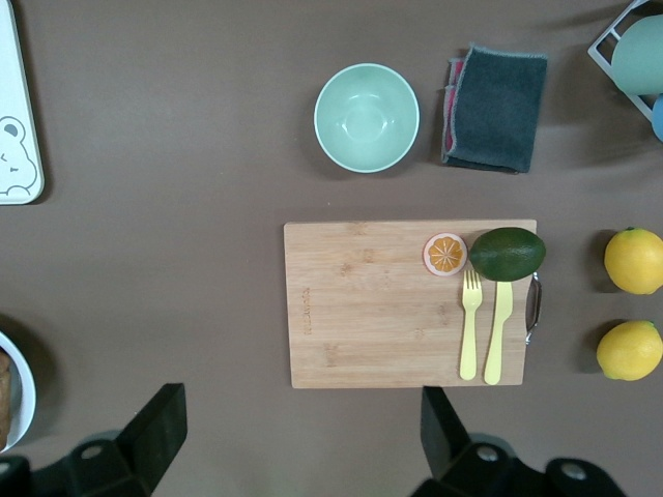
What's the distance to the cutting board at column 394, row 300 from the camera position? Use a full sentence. Looking through the camera, the cutting board at column 394, row 300 is about 54.3 centimetres away.
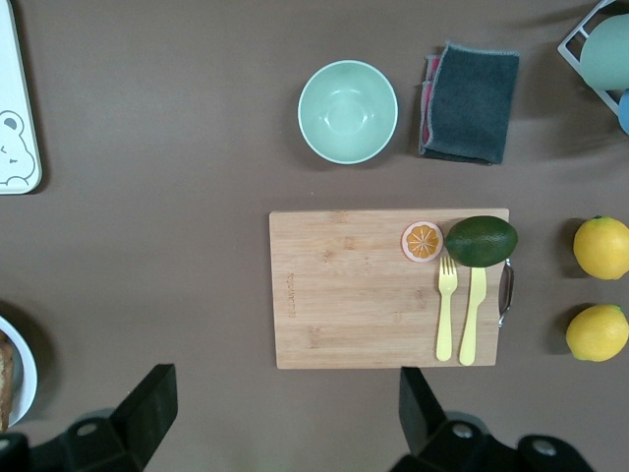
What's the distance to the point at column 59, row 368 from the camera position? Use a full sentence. Looking through the camera, the point at column 59, row 368 is about 59.5 centimetres away.
